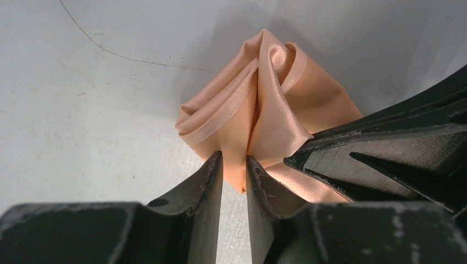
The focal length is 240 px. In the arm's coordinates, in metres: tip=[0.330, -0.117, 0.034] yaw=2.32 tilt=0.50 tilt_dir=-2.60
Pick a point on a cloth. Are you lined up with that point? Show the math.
Cloth: pixel (271, 100)
Going straight down, the gripper lands at: (232, 160)
Gap right in the picture ≈ 0.020 m
Gap up in the picture ≈ 0.041 m
Picture right, in the arm's axes = (cos(yaw), sin(yaw)) = (cos(2.32), sin(2.32)) = (-0.681, 0.732)
Picture up, in the arm's axes = (-sin(yaw), cos(yaw)) = (-0.732, -0.681)
Move = gap right · picture right + gap up · picture up = 0.020 · (-0.681, 0.732) + 0.041 · (-0.732, -0.681) = (-0.044, -0.013) m
Goal = tip + move = (0.330, -0.117) + (-0.044, -0.013) = (0.286, -0.130) m
Distance to move = √((-0.044)² + (-0.013)²) = 0.046 m
Lined up (within 0.02 m)? 0.046 ≥ 0.02, so no
